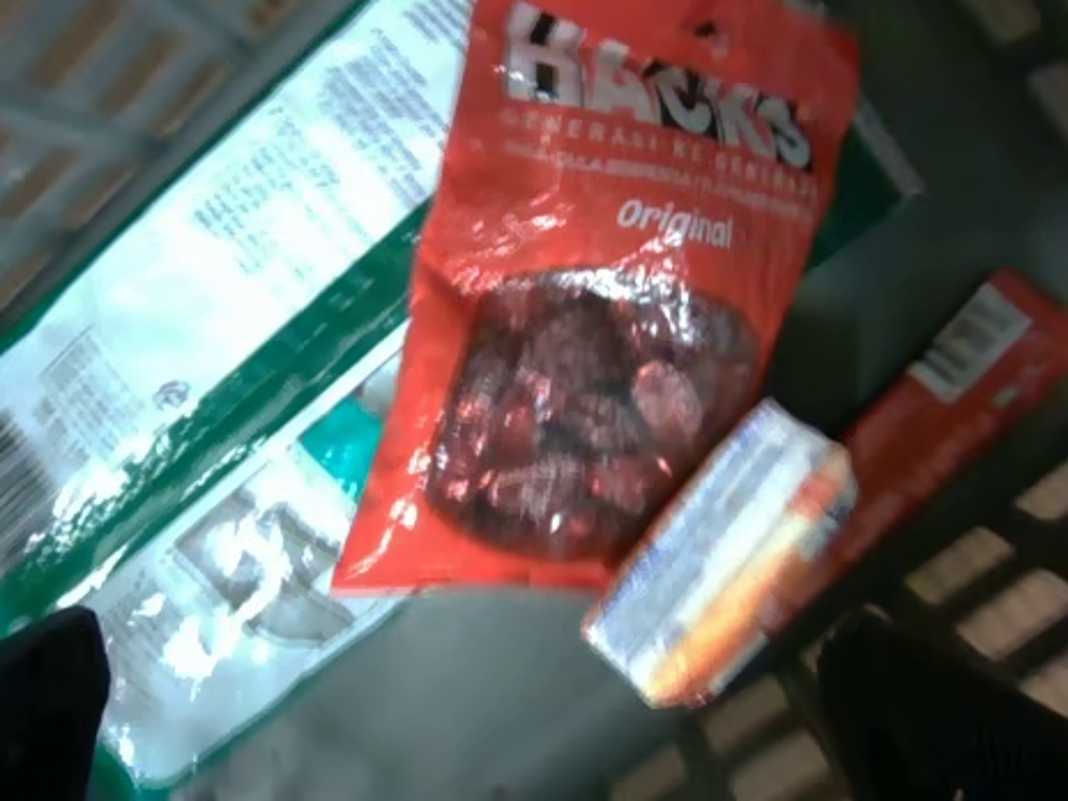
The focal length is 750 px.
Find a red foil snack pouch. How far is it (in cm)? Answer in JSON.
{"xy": [659, 100], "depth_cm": 16.7}
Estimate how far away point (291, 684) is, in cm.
21.5
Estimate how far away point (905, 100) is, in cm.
19.6
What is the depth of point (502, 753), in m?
0.242
